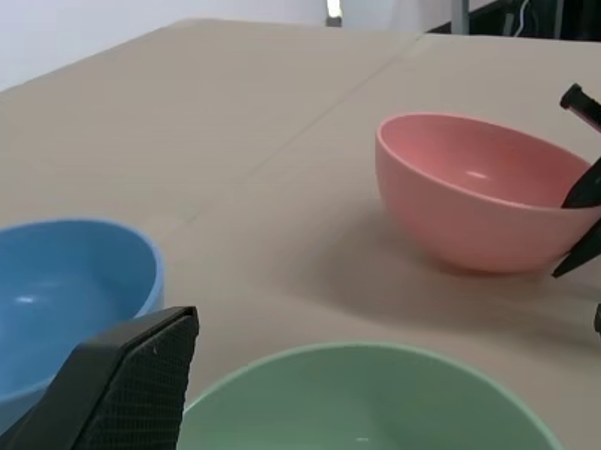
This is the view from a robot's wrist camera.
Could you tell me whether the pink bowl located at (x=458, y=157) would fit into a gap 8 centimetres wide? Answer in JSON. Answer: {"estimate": false}
